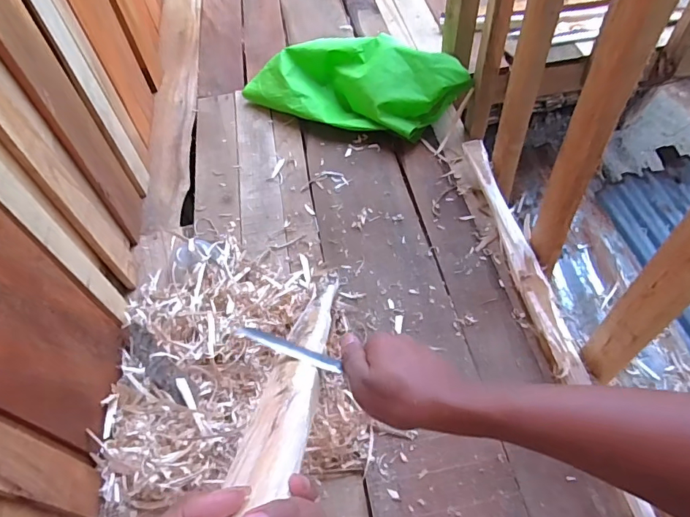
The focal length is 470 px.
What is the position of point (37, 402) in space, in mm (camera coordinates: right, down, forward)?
(-356, 167, 542)

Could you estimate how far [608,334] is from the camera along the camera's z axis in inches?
24.66

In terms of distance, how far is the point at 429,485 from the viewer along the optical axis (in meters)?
0.608

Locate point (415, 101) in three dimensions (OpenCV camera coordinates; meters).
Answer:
(0.144, -0.322, 0.960)

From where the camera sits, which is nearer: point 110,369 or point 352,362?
point 352,362

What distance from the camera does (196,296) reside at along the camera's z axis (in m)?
0.744

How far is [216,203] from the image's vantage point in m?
0.952

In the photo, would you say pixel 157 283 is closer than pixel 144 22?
Yes

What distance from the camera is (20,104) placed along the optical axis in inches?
24.38

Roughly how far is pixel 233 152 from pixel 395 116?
0.364 meters

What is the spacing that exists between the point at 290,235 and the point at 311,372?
505mm

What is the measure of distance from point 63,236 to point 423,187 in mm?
631

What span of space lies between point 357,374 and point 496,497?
0.350 m

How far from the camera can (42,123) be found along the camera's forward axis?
661mm

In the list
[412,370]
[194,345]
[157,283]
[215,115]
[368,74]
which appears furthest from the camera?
[215,115]

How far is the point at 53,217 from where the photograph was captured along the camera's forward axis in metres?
0.637

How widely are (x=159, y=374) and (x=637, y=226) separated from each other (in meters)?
1.325

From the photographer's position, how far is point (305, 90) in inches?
41.73

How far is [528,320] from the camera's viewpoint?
28.60 inches

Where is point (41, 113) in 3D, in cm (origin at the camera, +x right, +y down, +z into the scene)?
(-43.3, -20.7, 66.8)

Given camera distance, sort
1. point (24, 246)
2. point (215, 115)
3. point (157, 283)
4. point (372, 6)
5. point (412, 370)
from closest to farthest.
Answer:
point (412, 370)
point (24, 246)
point (157, 283)
point (215, 115)
point (372, 6)

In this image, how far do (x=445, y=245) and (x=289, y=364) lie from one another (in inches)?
19.66

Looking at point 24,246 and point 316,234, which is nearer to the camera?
point 24,246
